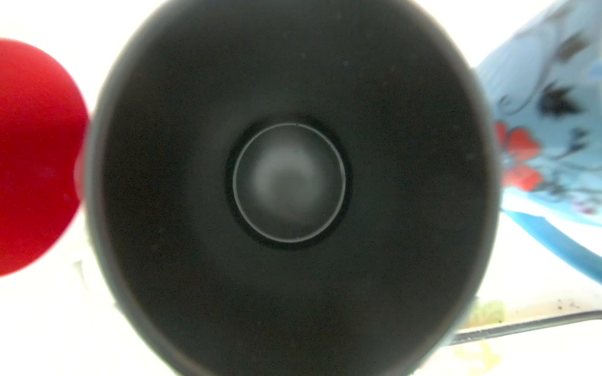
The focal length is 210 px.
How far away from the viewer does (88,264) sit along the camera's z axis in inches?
6.08

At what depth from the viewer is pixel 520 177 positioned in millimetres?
74

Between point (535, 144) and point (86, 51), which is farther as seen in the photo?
point (86, 51)

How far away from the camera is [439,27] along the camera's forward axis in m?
0.04

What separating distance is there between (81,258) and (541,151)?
0.26m

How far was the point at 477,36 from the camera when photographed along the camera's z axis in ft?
0.56

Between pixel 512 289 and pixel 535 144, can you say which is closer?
pixel 535 144

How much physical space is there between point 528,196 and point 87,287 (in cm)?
25.7

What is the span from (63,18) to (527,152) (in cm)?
29.0

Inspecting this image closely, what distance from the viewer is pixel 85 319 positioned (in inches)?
6.06

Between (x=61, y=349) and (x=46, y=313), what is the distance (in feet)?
0.09

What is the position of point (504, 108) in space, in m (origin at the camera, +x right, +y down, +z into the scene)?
(0.075, -0.024, 0.075)

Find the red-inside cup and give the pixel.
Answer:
(32, 156)

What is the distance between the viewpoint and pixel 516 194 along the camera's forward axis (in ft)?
0.27

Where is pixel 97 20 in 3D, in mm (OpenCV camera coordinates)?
(-151, -116, 162)

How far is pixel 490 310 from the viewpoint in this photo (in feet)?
0.53

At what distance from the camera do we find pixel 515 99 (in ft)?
0.23
